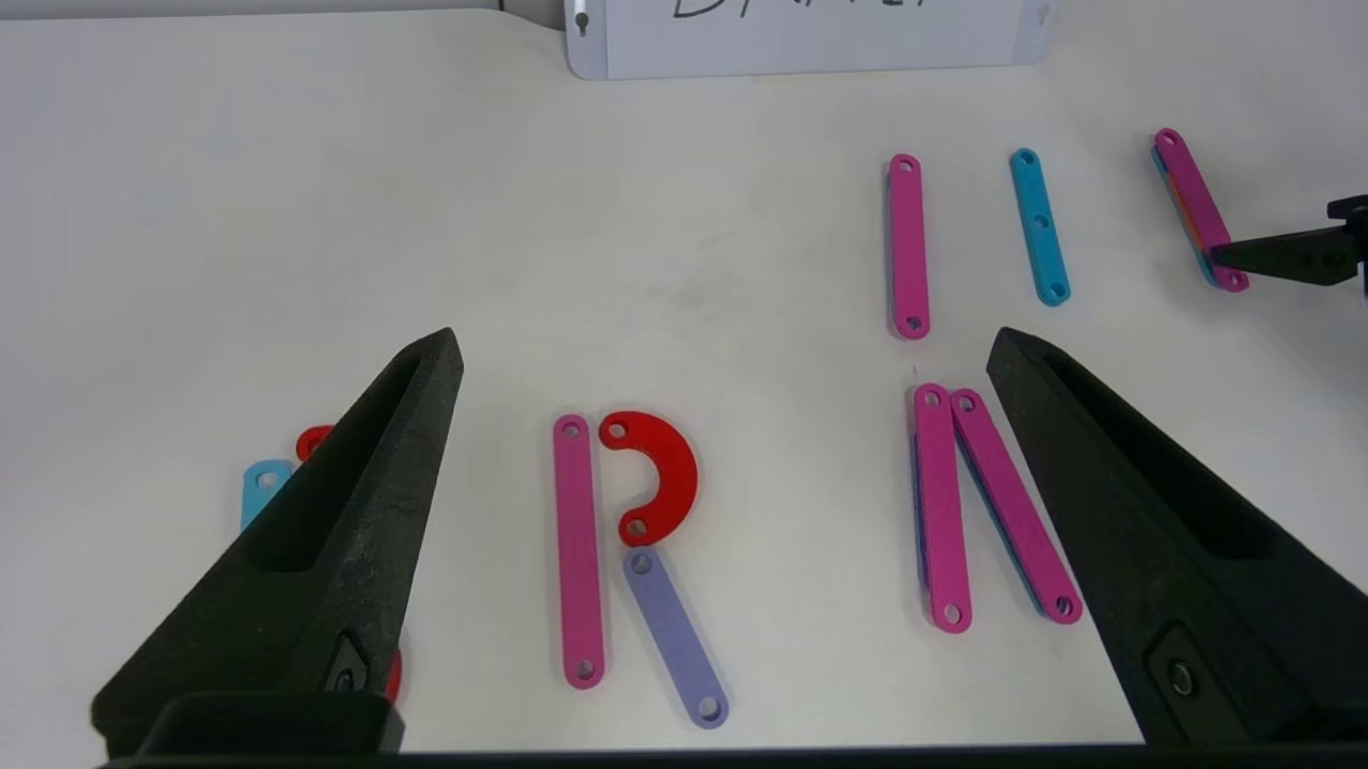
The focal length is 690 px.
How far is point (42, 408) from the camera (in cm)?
32.8
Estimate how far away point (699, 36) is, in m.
0.46
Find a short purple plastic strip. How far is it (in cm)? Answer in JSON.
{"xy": [653, 591], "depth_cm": 32.5}
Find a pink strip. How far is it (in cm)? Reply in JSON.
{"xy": [572, 439], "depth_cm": 34.7}
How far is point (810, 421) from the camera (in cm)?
37.6
